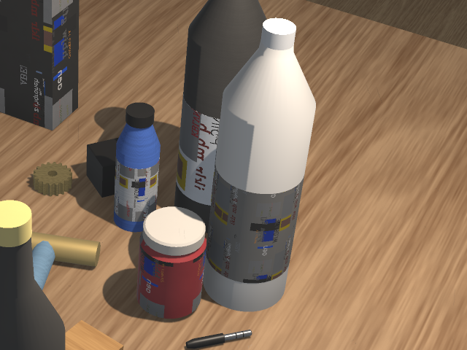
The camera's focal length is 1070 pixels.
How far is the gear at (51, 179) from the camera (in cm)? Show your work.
True size ≈ 4.4 cm
Edge pixels: (33, 179), (71, 179)
Size in pixels = 71 - 33 = 38 px
Distance = focal length * true size / size in pixels = 1070 * 4.4 / 38 = 123.9 cm
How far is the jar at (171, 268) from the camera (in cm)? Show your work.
True size ≈ 11.3 cm
Edge pixels: (168, 318), (175, 207)
Size in pixels = sqrt((175 - 168)^2 + (318 - 207)^2) = 111 px
Distance = focal length * true size / size in pixels = 1070 * 11.3 / 111 = 108.9 cm
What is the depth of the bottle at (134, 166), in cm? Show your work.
True size ≈ 4.6 cm
Edge pixels: (115, 166), (158, 167)
Size in pixels = sqrt((158 - 115)^2 + (167 - 166)^2) = 43 px
Distance = focal length * true size / size in pixels = 1070 * 4.6 / 43 = 114.5 cm
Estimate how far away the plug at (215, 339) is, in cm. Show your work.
True size ≈ 6.8 cm
Edge pixels: (186, 345), (251, 332)
Size in pixels = sqrt((251 - 186)^2 + (345 - 332)^2) = 66 px
Distance = focal length * true size / size in pixels = 1070 * 6.8 / 66 = 110.2 cm
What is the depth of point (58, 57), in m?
1.279
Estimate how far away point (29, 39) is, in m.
1.264
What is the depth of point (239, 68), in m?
1.072
